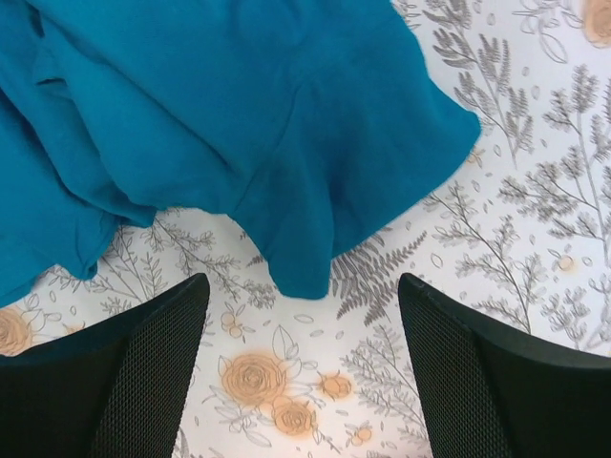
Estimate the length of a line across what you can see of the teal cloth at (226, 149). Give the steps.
Real size ≈ 19.5 cm
Endpoints: (44, 149), (470, 149)
Size in pixels = 470 - 44 = 426 px
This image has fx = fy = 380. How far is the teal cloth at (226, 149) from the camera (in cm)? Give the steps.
Distance from the camera = focal length × real size / size in pixels = 380 × 19.5 / 426 = 17.4 cm
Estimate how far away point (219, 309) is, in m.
0.243
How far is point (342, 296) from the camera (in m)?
0.241
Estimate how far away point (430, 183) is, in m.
0.194
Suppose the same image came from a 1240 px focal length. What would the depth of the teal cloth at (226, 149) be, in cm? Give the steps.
Distance from the camera = focal length × real size / size in pixels = 1240 × 19.5 / 426 = 56.8 cm
